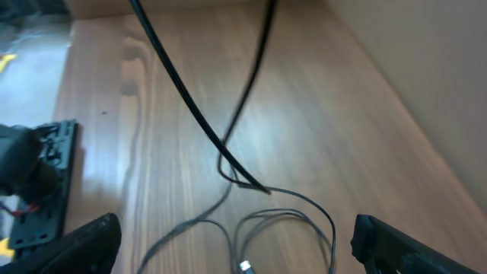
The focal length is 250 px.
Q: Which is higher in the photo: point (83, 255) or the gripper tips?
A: the gripper tips
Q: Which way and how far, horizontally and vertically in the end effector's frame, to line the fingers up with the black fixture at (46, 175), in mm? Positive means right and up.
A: (-317, -150)
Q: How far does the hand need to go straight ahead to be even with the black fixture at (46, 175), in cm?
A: 25.8
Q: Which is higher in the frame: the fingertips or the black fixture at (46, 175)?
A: the black fixture at (46, 175)
